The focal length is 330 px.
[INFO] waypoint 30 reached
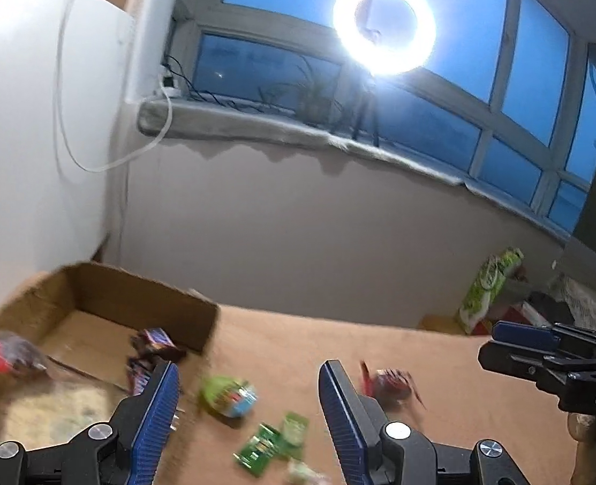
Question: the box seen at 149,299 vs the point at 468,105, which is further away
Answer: the point at 468,105

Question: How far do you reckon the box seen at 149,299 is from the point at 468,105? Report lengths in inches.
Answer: 71.7 inches

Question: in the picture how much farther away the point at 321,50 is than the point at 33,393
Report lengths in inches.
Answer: 44.7 inches

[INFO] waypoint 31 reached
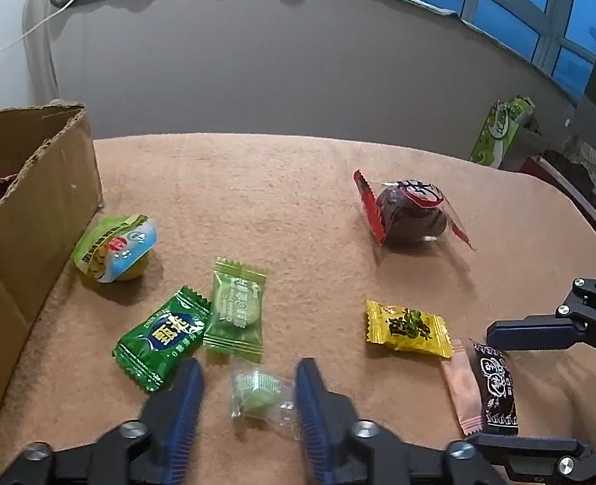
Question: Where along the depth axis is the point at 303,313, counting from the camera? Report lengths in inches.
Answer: 5.8 inches

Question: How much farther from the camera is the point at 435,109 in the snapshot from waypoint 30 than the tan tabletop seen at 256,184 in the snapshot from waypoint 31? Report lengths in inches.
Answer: 51.0 inches

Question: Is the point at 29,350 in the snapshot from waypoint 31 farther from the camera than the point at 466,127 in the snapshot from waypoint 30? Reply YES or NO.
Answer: NO

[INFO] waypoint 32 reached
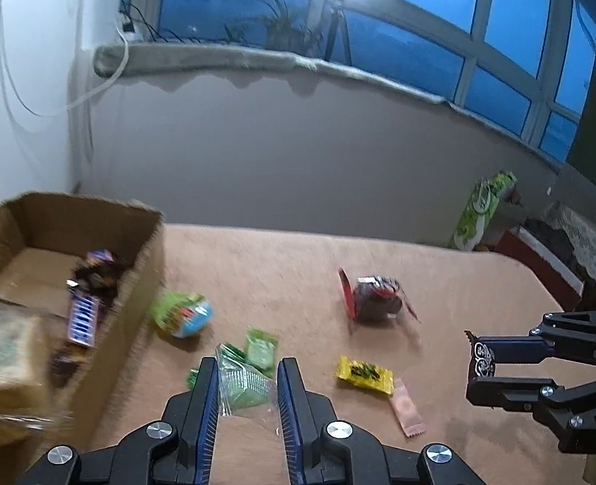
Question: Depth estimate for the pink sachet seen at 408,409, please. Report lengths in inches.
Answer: 8.3 inches

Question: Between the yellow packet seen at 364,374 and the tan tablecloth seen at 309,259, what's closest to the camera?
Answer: the yellow packet

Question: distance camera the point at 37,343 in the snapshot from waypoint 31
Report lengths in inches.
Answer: 4.1 inches

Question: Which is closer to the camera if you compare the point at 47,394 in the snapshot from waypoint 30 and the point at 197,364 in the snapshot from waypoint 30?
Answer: the point at 47,394 in the snapshot from waypoint 30

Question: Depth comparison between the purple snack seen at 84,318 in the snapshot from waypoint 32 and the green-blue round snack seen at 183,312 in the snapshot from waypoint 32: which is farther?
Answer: the green-blue round snack

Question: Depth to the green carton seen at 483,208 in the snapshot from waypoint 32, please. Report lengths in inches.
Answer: 35.9 inches

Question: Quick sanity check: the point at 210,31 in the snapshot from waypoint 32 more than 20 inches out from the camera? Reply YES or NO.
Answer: YES

